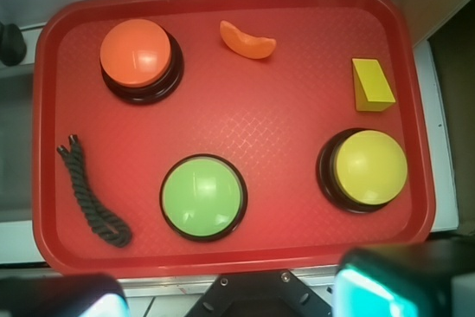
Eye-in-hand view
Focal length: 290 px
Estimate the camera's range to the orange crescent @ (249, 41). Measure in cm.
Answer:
approximately 28.0 centimeters
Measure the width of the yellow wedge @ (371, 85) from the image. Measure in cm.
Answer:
approximately 3.6 centimeters
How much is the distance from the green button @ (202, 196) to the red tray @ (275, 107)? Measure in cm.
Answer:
approximately 12.1 centimeters
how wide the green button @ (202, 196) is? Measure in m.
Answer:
approximately 0.079 meters
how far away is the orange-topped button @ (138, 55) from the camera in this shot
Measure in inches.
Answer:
approximately 10.2 inches
